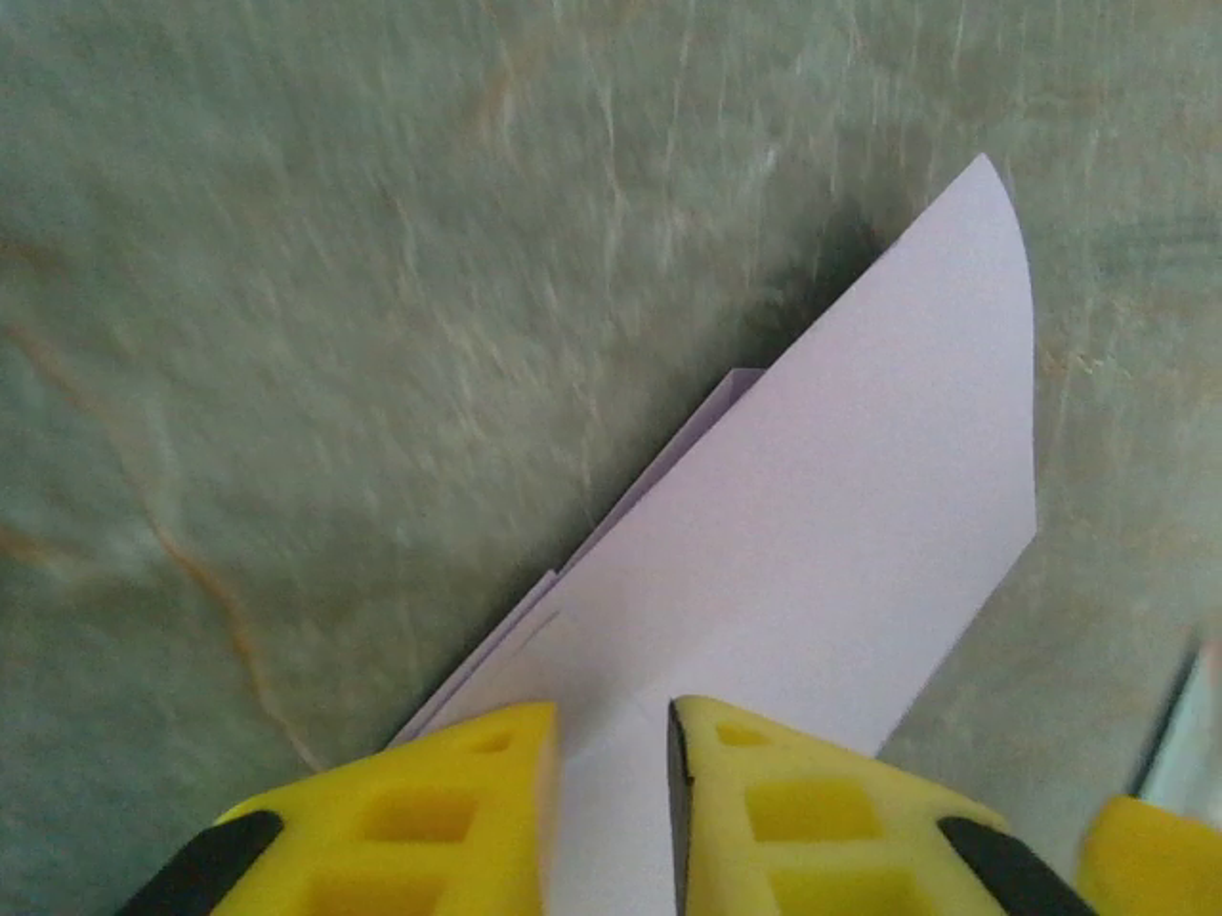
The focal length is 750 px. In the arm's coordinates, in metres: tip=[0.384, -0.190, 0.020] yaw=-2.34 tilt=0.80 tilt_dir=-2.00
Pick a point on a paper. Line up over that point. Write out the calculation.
Paper: at (795, 577)
Where the gripper would land: (587, 724)
Error right in the image: about 0.043 m
Error up in the image: about 0.008 m
Image right, in the arm's axes = (cos(yaw), sin(yaw)) = (cos(-2.34), sin(-2.34)) = (-0.696, -0.718)
Image up, in the arm's axes = (-sin(yaw), cos(yaw)) = (0.718, -0.696)
Move = error right * image right + error up * image up = 0.043 * (-0.696, -0.718) + 0.008 * (0.718, -0.696) = (-0.024, -0.036) m
New position = tip + move = (0.384, -0.190) + (-0.024, -0.036) = (0.360, -0.226) m
Distance to move = sqrt((-0.024)^2 + (-0.036)^2) = 0.043 m
Lined up before moving (within 0.02 m)? 0.043 >= 0.02, so no
